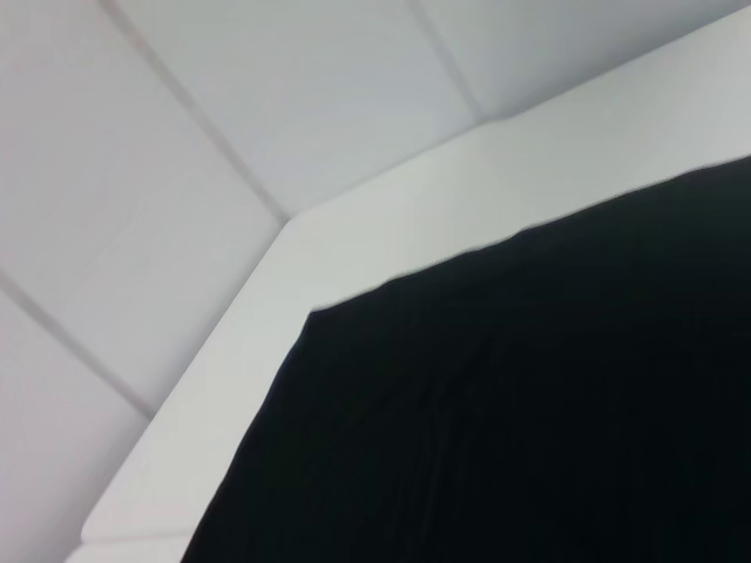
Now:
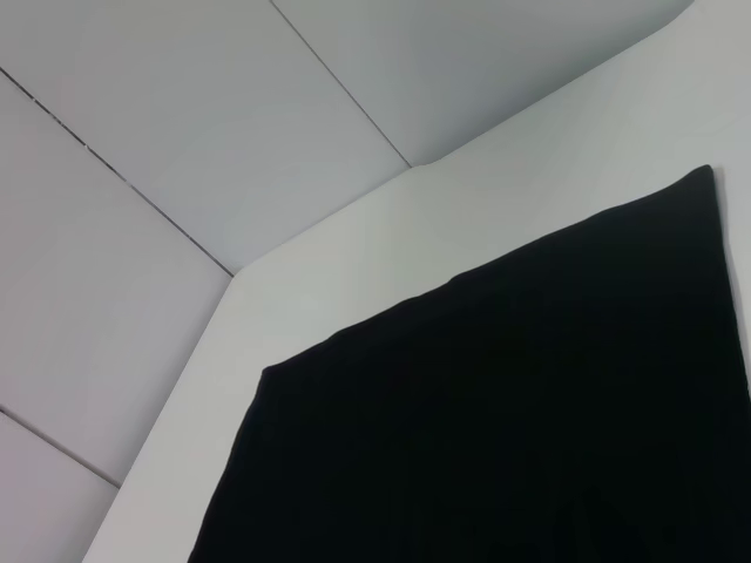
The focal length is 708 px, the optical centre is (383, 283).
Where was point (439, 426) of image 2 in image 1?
[497, 375]
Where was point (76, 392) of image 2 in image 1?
[122, 316]
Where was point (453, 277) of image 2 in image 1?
[520, 230]
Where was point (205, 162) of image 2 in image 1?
[272, 100]
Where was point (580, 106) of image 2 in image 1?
[676, 66]
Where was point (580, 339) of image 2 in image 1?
[663, 296]
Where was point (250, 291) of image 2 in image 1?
[302, 238]
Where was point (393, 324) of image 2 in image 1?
[452, 274]
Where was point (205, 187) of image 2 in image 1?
[269, 127]
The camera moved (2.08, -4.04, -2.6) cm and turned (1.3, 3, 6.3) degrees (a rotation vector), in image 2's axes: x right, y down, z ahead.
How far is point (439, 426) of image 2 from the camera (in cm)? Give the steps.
Same point in image 1: (497, 375)
Lens distortion: small
With the camera's turn undone = (497, 375) rotated by (-1.3, -3, -6.3) degrees = (470, 380)
Disparity in y = 380 - 426 = -46 px
Pixels from centre = 380 - 283 = 97 px
Depth = (focal length × move down - pixels from centre × move ahead) / disparity = (708 × (-4.04) - 97 × (-2.6)) / (-46) = (-2860.32 - (-252.2)) / (-46) = -2608.12 / (-46) = 56.7 cm
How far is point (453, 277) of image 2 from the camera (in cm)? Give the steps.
Same point in image 1: (520, 230)
Lens distortion: small
With the camera's turn undone = (520, 230) rotated by (-1.3, -3, -6.3) degrees = (476, 234)
Disparity in y = 234 - 277 = -43 px
Pixels from centre = 234 - 283 = -49 px
Depth = (focal length × move down - pixels from centre × move ahead) / disparity = (708 × (-4.04) - (-49) × (-2.6)) / (-43) = (-2860.32 - 127.4) / (-43) = -2987.72 / (-43) = 69.5 cm
